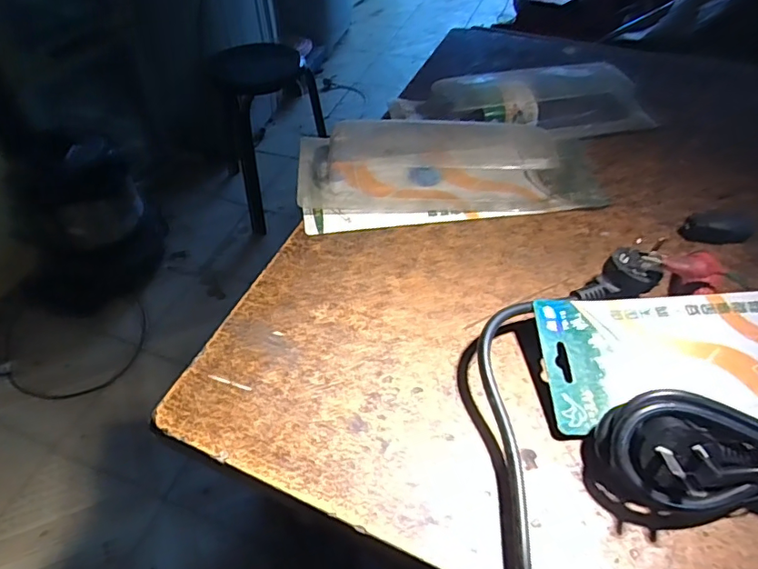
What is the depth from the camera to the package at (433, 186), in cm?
43.7
